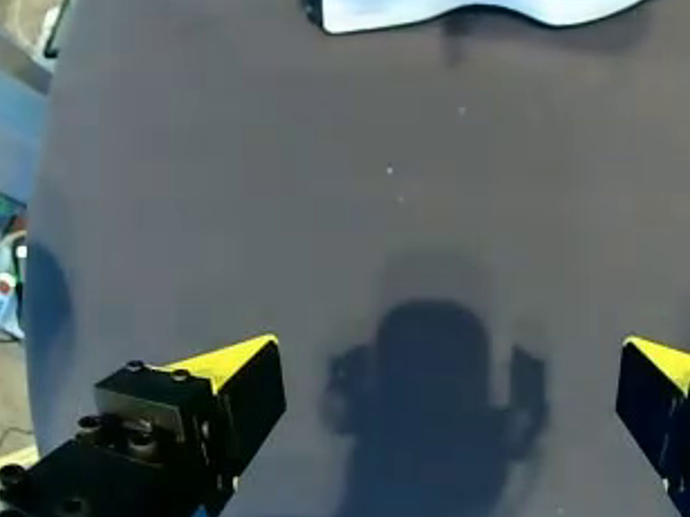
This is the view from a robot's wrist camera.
Based on this photo, what's the distance between the point at (x=227, y=104) and the point at (x=310, y=155) (inches)? Format: JSON
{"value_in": 3}

Find the distance between the point at (x=316, y=66) and the camera. In inches, please. Format: JSON
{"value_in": 12}

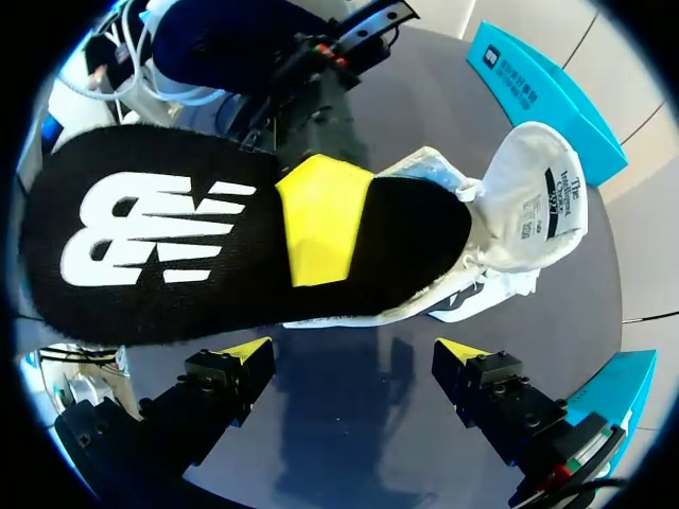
Based on this photo, what's the distance between the point at (x=398, y=427) and the point at (x=313, y=109) (inches)? Format: JSON
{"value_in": 10}

Find the distance between the point at (x=266, y=410) and the camera. In inches, please. Format: JSON
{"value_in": 7}

